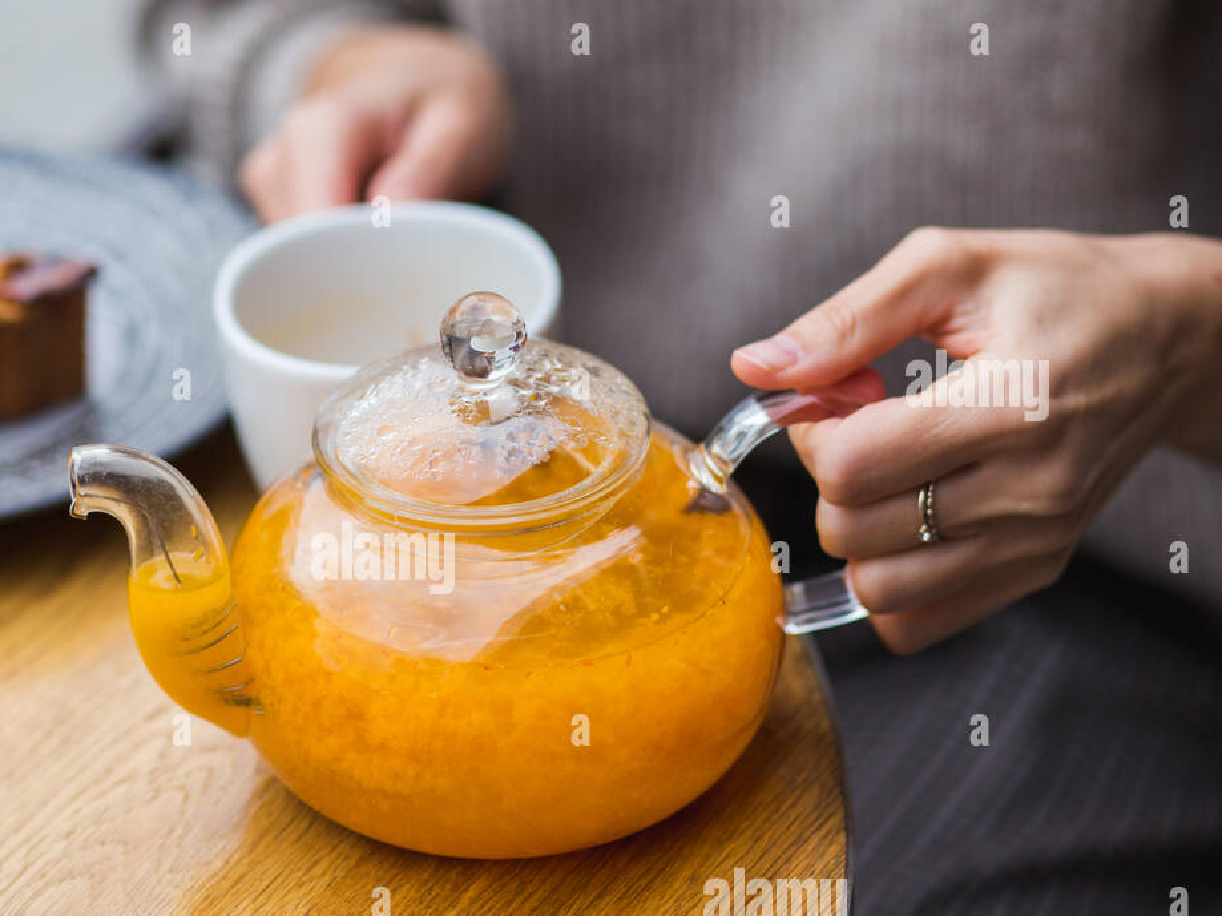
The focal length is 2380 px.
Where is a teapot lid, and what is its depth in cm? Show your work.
Location: (484, 427)
Edge pixels: (314, 435), (649, 420)
Span in pixels = sqrt((649 - 314)^2 + (435 - 420)^2) = 335 px
Real span: about 7.8 cm
Depth = focal length * real span / span in pixels = 2380 * 7.8 / 335 = 55.4 cm
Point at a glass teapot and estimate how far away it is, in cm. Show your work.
Location: (476, 598)
Edge pixels: (130, 585), (864, 613)
Span in pixels = sqrt((864 - 130)^2 + (613 - 585)^2) = 735 px
Real span: about 17.1 cm
Depth = focal length * real span / span in pixels = 2380 * 17.1 / 735 = 55.4 cm
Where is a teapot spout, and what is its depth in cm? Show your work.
Location: (170, 580)
Edge pixels: (112, 444), (240, 735)
Span in pixels = sqrt((240 - 112)^2 + (735 - 444)^2) = 318 px
Real span: about 7.5 cm
Depth = focal length * real span / span in pixels = 2380 * 7.5 / 318 = 56.1 cm
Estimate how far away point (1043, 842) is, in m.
0.74
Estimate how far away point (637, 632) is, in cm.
55.0
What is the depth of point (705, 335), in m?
0.87
